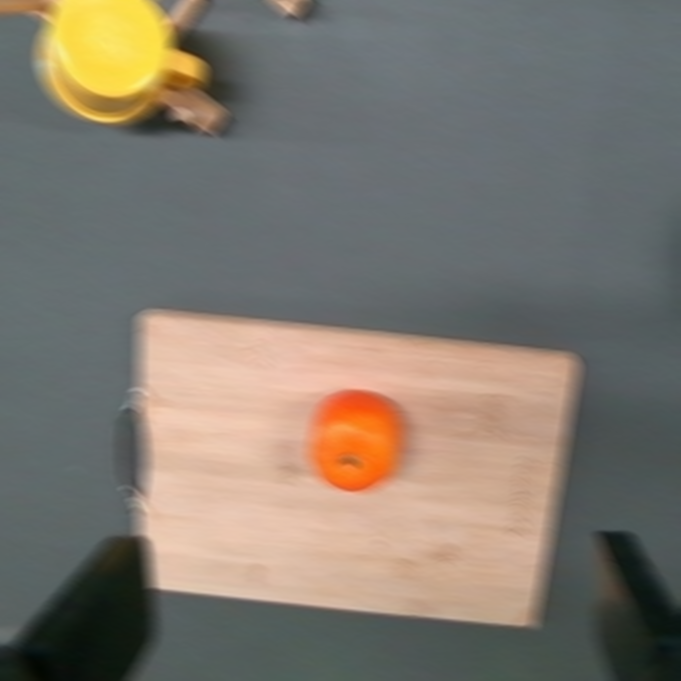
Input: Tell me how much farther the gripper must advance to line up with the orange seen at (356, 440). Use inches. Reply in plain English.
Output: Approx. 14.3 inches.
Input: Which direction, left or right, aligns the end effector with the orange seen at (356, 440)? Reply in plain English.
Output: My answer: left.
